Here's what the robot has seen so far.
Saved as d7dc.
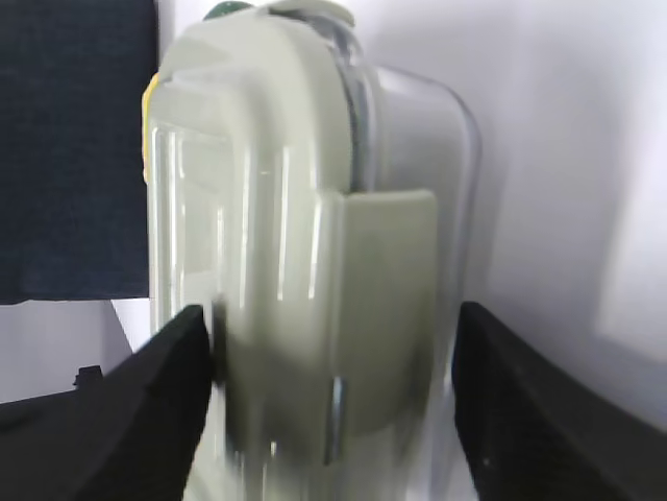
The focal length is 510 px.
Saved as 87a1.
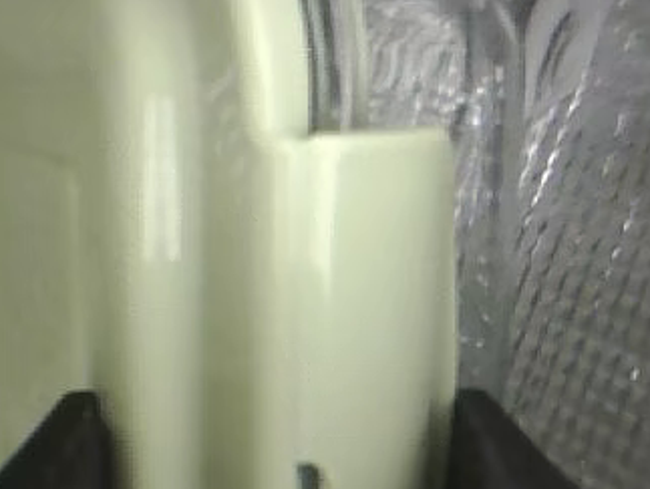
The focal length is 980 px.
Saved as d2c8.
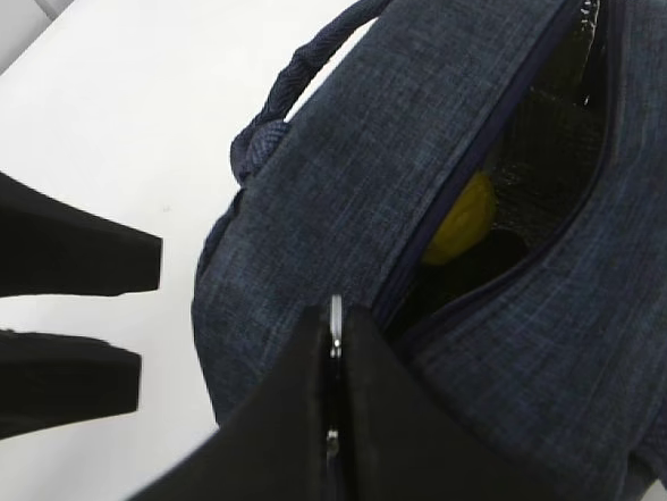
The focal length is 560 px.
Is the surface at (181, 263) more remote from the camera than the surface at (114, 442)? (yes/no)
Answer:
yes
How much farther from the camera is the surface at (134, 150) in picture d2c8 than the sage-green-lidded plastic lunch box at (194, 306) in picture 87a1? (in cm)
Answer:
43.3 cm
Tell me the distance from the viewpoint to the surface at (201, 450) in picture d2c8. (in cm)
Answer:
7.1 cm
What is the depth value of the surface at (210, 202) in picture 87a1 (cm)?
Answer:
9.2 cm
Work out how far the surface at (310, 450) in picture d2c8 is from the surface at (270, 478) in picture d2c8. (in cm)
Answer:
0.8 cm
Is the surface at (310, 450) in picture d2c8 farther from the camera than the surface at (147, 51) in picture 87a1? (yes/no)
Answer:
no
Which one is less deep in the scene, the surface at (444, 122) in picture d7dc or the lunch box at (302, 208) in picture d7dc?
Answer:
the lunch box at (302, 208) in picture d7dc
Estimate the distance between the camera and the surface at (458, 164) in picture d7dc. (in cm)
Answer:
11.7 cm
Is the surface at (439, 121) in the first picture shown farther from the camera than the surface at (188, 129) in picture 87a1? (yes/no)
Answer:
yes
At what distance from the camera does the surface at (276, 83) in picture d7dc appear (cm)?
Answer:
8.7 cm
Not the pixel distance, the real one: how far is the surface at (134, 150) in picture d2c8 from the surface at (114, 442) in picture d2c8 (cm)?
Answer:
27.2 cm
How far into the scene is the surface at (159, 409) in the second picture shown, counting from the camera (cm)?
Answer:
9.7 cm
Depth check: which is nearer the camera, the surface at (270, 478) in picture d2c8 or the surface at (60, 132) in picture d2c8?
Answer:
the surface at (270, 478) in picture d2c8
